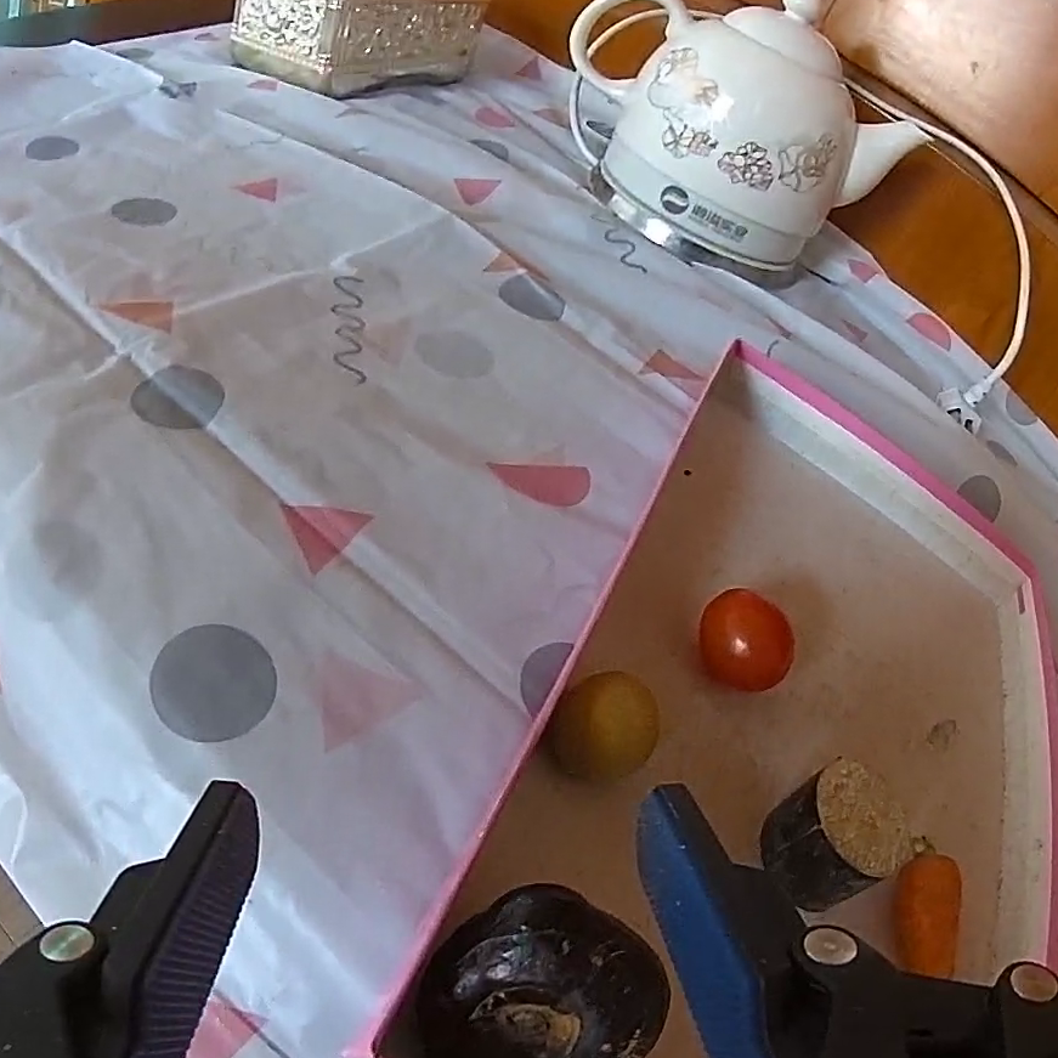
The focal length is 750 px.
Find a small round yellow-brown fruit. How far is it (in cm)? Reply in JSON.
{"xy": [603, 729], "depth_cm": 16.9}
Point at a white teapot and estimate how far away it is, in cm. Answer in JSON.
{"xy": [737, 137], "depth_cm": 34.4}
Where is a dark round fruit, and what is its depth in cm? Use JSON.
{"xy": [542, 997], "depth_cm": 12.1}
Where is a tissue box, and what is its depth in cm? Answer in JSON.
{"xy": [339, 22], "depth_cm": 38.8}
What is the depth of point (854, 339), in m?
0.419
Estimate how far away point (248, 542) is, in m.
0.200
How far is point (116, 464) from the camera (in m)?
0.203
